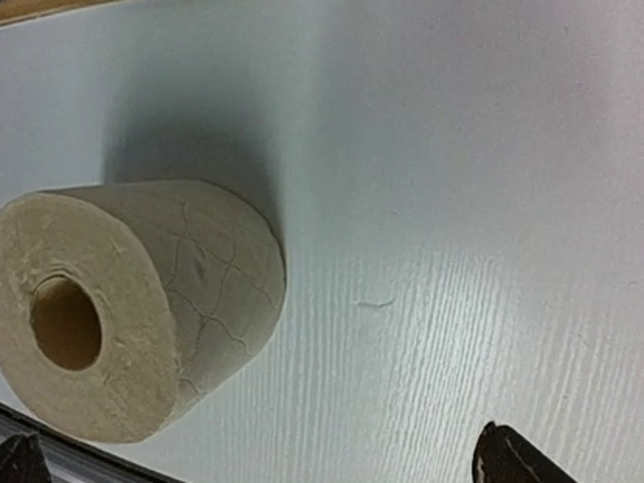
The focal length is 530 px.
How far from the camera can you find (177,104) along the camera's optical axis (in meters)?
0.283

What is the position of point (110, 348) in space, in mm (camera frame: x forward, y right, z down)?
(190, -79, 42)

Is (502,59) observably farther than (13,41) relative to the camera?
No

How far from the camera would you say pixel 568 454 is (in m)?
0.252

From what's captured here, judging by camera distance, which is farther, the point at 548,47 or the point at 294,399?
the point at 294,399

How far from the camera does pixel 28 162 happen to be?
322mm

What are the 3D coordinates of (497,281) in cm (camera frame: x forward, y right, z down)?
(25.0, 8.5, 2.0)

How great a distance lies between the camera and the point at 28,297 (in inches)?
7.86

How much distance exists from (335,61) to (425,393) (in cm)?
17.5

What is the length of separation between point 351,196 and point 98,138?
0.527ft

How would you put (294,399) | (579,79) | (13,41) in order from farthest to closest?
(13,41), (294,399), (579,79)

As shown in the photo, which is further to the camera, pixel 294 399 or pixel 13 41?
pixel 13 41

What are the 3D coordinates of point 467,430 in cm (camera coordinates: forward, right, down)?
(26.5, 7.8, 10.0)

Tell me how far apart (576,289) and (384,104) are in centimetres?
13.0

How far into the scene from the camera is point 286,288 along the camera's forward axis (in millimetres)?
281

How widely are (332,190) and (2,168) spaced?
0.796ft

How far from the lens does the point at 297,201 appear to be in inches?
10.71

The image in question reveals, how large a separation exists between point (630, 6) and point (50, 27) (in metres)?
0.343

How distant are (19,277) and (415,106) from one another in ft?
0.643

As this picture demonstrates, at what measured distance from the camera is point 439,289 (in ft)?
0.848

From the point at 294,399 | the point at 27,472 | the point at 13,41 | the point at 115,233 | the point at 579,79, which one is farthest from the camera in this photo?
the point at 13,41

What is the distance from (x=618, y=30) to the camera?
0.213 meters

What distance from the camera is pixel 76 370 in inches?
7.79
